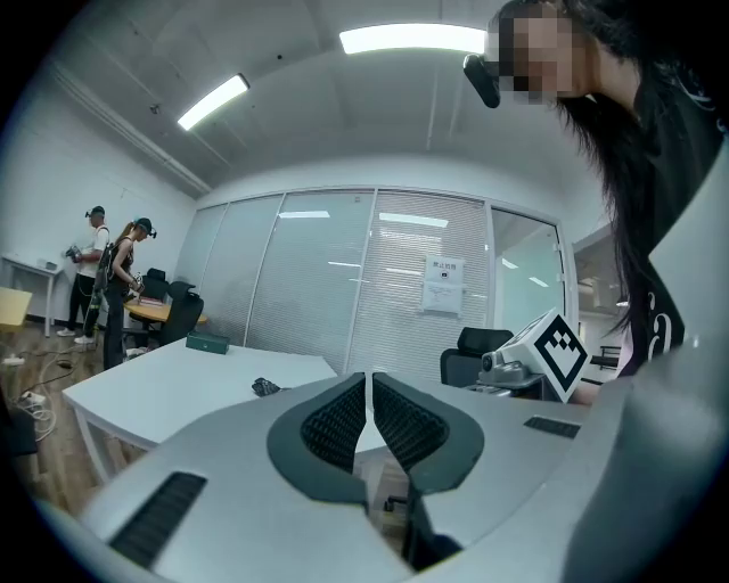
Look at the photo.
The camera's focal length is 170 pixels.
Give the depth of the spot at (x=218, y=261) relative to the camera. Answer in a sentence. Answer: Seen from the camera, the spot at (x=218, y=261) lies at a depth of 178 cm.
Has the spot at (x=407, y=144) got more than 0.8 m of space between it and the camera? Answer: yes
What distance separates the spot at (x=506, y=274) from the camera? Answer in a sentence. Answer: In this image, the depth of the spot at (x=506, y=274) is roughly 125 cm.
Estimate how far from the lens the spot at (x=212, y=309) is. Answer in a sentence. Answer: The spot at (x=212, y=309) is at a depth of 167 cm.
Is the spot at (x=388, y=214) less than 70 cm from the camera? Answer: no
